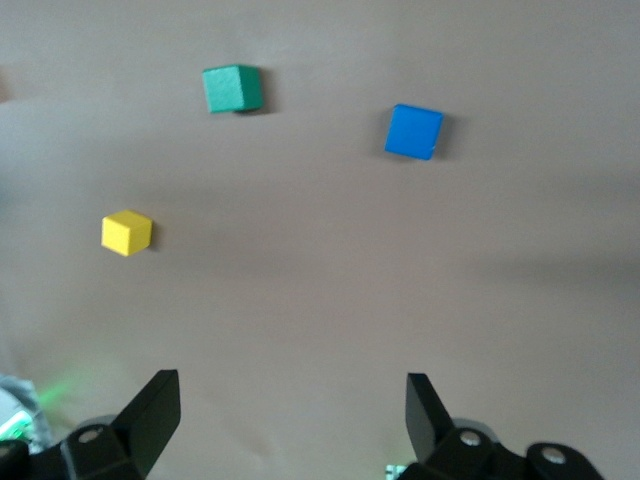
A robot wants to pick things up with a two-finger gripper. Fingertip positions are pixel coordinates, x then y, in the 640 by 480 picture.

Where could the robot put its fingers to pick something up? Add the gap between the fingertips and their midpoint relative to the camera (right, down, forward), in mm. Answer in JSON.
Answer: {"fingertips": [[234, 53], [240, 124]], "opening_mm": 84, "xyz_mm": [-106, -189, 481]}

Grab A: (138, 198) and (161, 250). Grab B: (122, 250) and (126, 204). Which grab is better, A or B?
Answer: B

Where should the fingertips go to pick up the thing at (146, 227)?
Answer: [[118, 205], [141, 256]]

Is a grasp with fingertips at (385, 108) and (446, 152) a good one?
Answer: Yes

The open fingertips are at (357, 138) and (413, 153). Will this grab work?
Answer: No

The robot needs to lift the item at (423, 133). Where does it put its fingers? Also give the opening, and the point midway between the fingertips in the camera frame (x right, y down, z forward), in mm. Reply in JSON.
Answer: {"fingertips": [[383, 124], [447, 137]], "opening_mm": 73, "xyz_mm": [104, -124, 434]}

